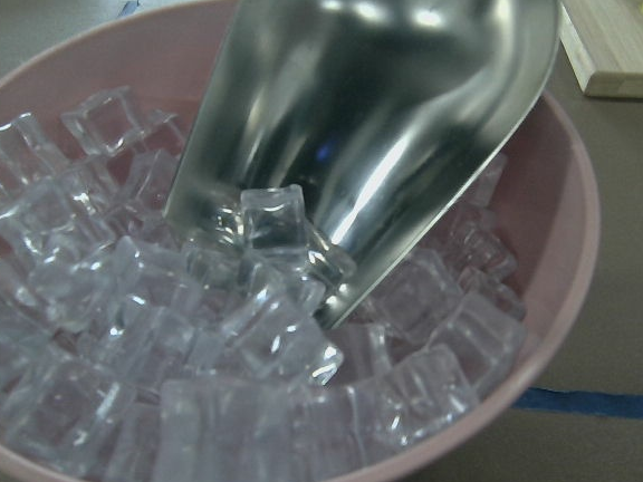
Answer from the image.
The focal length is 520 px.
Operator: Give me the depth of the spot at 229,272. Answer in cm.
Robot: 16.4 centimetres.
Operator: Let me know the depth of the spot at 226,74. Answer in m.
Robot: 0.181 metres.
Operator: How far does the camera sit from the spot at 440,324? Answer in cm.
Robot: 14.5 centimetres.
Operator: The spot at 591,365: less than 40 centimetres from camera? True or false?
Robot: True.
